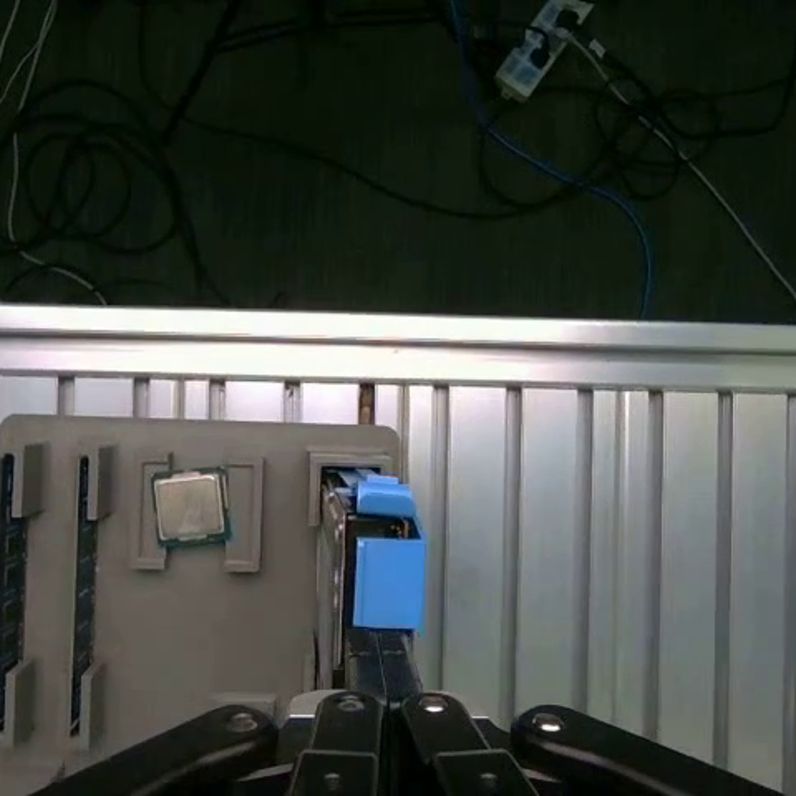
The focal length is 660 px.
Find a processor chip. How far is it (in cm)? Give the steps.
Position in the image: (189, 498)
Endpoints: (187, 471), (194, 542)
Apparent size = √((194 − 187)² + (542 − 471)²) = 71 px
True size ≈ 3.6 cm
Depth = focal length × true size ÷ apparent size = 660 × 3.6 ÷ 71 = 33.5 cm
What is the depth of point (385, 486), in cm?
19.9
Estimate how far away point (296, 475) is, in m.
0.34
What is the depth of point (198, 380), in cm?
35.0
